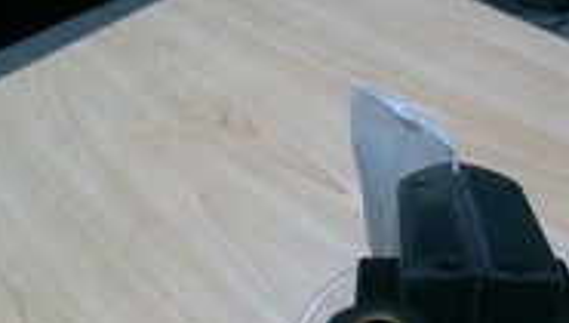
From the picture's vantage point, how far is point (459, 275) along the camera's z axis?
0.078m

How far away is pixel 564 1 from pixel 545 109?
52.61 inches

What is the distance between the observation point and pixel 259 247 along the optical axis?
32.9 centimetres

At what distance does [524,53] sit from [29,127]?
306mm

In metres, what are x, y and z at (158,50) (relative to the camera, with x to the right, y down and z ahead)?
(-0.080, -0.072, 0.462)

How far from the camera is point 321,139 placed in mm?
381

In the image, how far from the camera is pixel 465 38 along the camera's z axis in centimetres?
43.7

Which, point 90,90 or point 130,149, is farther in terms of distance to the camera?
point 90,90

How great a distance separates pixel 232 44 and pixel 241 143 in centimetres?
9.9

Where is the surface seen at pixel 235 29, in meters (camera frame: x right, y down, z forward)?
(-0.031, -0.090, 0.471)

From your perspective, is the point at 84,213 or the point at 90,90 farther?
the point at 90,90

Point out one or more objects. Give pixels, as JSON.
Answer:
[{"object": "packet", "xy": [395, 161]}]

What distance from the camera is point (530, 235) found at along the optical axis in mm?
86

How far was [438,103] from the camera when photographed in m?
0.393

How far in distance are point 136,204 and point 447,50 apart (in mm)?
216

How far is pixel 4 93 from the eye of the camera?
444mm

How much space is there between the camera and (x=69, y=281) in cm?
32.9

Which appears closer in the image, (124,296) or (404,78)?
(124,296)
